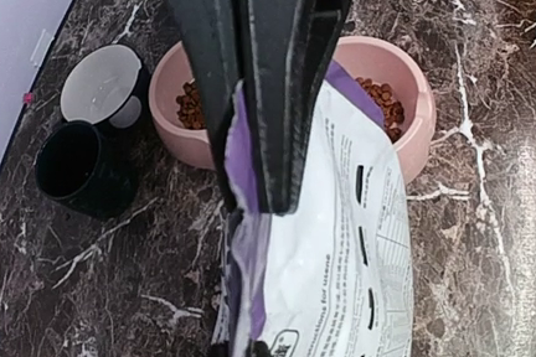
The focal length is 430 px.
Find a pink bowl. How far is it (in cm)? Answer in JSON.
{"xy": [187, 144], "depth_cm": 42.2}
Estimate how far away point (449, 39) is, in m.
0.416
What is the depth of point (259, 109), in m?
0.084
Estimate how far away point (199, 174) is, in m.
0.449
